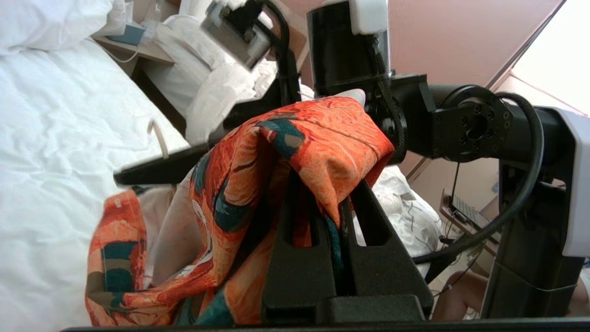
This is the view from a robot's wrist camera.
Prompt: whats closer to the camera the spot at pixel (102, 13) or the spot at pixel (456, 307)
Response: the spot at pixel (102, 13)

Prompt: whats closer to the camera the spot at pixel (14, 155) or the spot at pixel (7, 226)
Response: the spot at pixel (7, 226)

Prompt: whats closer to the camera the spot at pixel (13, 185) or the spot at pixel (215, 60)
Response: the spot at pixel (13, 185)

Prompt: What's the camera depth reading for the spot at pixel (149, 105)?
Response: approximately 35.4 in

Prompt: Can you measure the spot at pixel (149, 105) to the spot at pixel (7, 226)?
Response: approximately 22.7 in

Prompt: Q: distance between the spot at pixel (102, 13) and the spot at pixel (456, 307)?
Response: approximately 72.1 in

